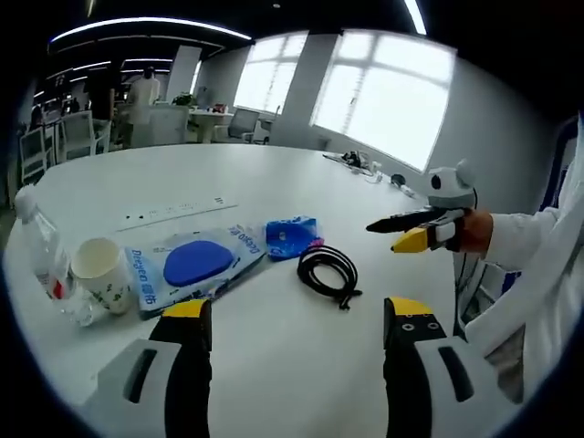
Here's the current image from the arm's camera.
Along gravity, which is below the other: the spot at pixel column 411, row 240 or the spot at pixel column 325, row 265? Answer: The spot at pixel column 325, row 265 is lower.
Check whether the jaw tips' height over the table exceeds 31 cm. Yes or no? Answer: no
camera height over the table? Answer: The camera is at 23.1 cm.
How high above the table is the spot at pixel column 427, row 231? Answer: It's 16.6 cm up.
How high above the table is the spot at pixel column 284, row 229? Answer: It's 2.5 cm up.
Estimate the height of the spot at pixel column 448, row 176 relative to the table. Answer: Its height is 23.9 cm.
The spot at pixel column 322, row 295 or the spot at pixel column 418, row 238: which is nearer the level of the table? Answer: It's the spot at pixel column 322, row 295.
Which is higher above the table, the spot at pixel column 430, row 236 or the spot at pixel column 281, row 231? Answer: It's the spot at pixel column 430, row 236.
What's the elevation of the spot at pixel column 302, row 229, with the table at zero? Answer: Its height is 2.0 cm.
